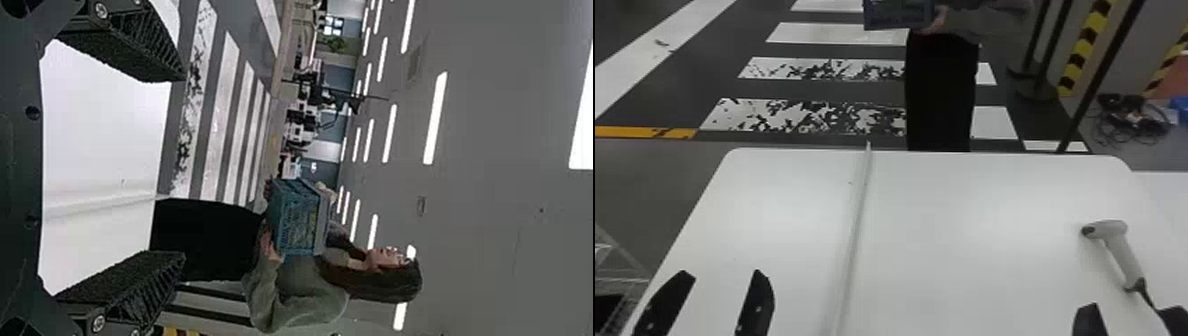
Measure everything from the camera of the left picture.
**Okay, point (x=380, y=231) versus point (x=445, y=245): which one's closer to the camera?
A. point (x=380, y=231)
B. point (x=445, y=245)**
B

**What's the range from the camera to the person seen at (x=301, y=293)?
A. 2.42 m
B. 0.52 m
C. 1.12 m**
C

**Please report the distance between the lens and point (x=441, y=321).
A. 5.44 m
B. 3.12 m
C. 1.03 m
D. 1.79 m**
B

